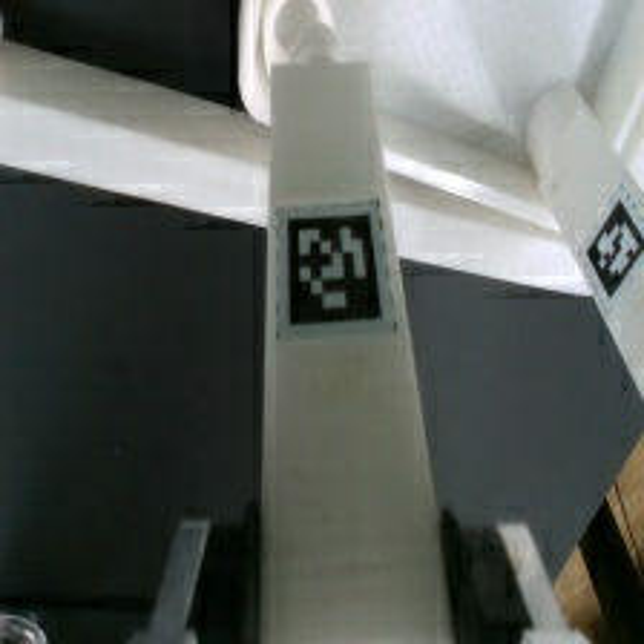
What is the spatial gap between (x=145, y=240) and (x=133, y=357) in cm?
5.5

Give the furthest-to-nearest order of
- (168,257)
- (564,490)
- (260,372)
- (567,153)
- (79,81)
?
(564,490)
(260,372)
(168,257)
(567,153)
(79,81)

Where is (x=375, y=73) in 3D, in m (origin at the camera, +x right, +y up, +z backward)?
(0.027, 0.075, -0.248)

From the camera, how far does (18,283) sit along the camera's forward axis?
0.269 metres

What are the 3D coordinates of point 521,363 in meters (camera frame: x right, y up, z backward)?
(0.153, -0.021, -0.357)

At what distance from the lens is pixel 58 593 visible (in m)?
0.379

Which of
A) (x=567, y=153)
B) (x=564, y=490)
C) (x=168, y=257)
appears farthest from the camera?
(x=564, y=490)

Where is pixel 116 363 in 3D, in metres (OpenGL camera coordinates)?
(-0.139, -0.017, -0.301)

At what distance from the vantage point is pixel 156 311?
290 millimetres

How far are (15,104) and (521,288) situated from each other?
0.307 metres

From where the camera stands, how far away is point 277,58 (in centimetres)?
20.9

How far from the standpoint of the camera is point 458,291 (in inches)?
12.60

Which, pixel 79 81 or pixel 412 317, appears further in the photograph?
pixel 412 317

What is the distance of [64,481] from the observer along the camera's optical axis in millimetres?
334

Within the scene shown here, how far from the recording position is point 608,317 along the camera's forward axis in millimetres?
211

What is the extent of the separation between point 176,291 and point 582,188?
0.233 metres

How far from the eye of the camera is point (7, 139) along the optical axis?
0.664 ft

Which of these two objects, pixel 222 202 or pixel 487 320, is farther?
pixel 487 320

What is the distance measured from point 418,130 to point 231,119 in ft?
0.351

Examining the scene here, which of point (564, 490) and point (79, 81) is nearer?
point (79, 81)

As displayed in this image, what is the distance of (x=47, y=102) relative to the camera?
0.202m

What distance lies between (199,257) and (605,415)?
0.350m

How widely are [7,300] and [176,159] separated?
13.6 centimetres
